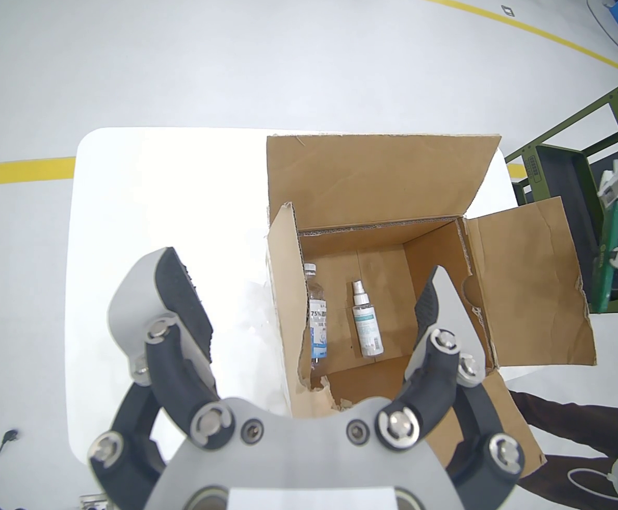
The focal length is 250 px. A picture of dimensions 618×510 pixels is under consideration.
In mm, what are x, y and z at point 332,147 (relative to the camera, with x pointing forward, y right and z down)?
(257, 25, -111)

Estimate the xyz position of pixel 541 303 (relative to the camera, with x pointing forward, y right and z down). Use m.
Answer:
(0.329, 0.324, 0.067)

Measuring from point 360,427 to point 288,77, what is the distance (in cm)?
163.1

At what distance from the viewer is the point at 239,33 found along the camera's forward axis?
4.332 feet

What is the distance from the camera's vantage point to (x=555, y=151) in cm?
94.4

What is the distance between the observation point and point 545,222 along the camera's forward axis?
331mm

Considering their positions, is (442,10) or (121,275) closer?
(121,275)

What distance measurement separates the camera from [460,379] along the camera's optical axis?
8.0 cm

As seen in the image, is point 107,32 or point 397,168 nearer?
point 397,168

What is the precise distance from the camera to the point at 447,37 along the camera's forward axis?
1.716m

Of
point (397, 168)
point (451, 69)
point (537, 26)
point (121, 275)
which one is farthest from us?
point (537, 26)

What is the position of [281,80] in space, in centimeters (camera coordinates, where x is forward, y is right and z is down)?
(131.7, -14.9, -94.2)

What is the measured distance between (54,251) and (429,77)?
223.2cm

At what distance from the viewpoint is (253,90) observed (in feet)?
4.156

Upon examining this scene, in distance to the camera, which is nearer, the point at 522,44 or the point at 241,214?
the point at 241,214

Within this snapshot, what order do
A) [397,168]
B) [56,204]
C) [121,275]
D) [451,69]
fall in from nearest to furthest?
1. [397,168]
2. [121,275]
3. [56,204]
4. [451,69]

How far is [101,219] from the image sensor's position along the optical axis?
1.379 feet

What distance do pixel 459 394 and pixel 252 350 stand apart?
15.90 inches

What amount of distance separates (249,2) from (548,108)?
7.540ft

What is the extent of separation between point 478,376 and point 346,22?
83.14 inches

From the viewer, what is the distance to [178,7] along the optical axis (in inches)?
49.97

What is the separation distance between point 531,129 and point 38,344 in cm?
302.1

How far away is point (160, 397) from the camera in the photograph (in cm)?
6.6
